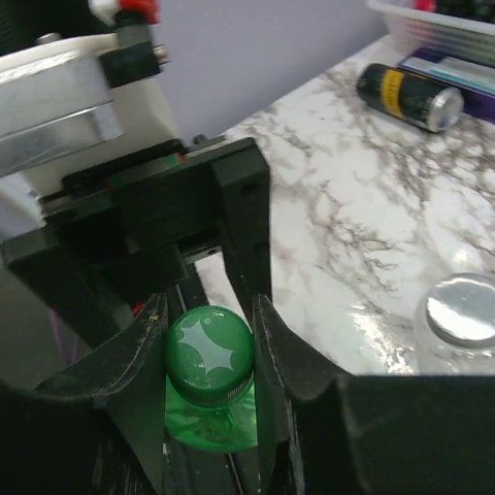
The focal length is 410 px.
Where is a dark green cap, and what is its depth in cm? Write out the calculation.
Location: (210, 340)
Edge pixels: (209, 306), (209, 405)
Size in pixels = 405 - 306 = 99 px
Real size ≈ 3.0 cm
Depth = focal length · real size / size in pixels = 410 · 3.0 / 99 = 12.4 cm
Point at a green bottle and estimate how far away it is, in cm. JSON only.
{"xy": [210, 399], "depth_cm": 12.1}
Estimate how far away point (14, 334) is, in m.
0.646
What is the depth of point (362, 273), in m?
0.462
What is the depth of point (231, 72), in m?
0.708
